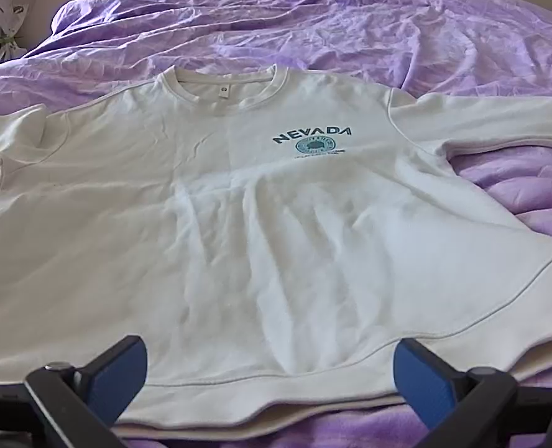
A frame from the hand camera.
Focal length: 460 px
The scene depth at the point at [439, 107] is 62.3cm.
The estimated depth of the point at [33, 225] from the camera is 40.8cm.
Looking at the point at [79, 300] and the point at [68, 72], the camera sits closer to the point at [79, 300].
Of the point at [5, 130] and the point at [432, 248], the one farther from the camera is the point at [5, 130].
From the viewpoint of this photo, the point at [94, 280] is 36.7cm away.
